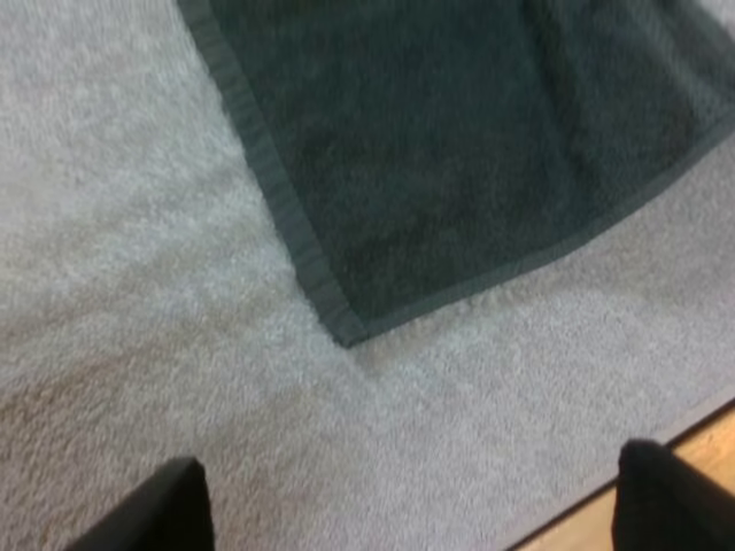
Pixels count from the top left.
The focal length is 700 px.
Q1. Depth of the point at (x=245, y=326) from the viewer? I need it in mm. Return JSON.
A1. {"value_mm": 310}

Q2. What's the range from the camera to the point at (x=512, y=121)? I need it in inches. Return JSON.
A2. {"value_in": 13.5}

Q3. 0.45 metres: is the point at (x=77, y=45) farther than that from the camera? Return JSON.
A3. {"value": false}

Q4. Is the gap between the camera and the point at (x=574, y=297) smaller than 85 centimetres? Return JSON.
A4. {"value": true}

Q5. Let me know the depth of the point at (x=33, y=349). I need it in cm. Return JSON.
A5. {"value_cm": 29.3}

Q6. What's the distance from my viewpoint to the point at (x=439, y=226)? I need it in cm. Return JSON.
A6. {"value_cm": 33.0}

